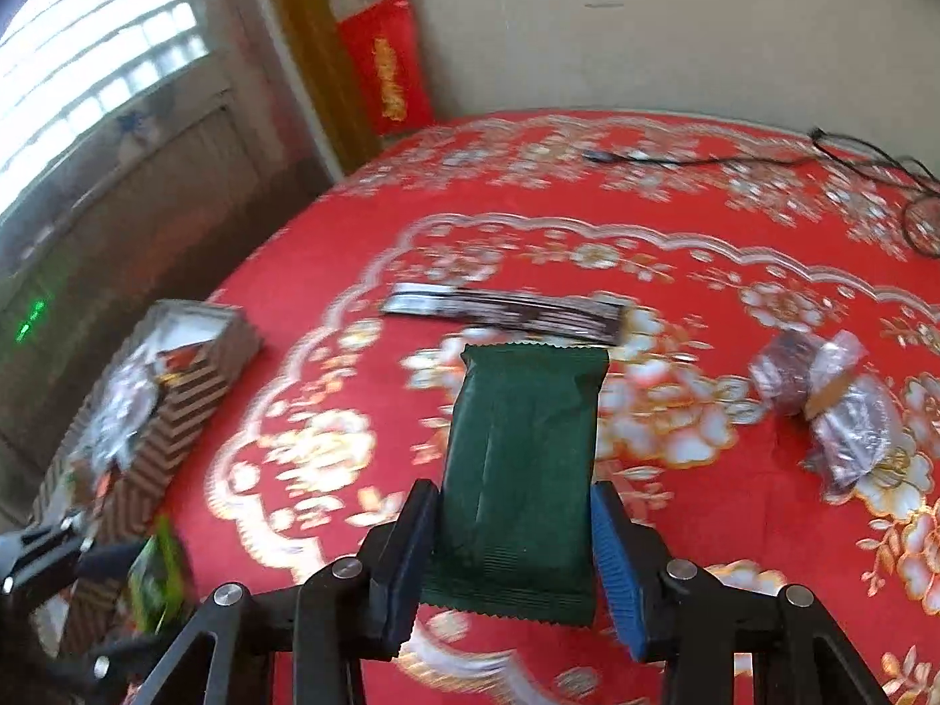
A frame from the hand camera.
Does the dark green packet at (519, 472) have a width larger than 3 centimetres? -> Yes
How far is the dark green packet at (519, 472) away from the counter at (751, 558)? Tell me briefly. -> approx 9.5 centimetres
Give me the range from the camera to the counter at (751, 558). Tell me briefly. -> Roughly 12.6 centimetres.
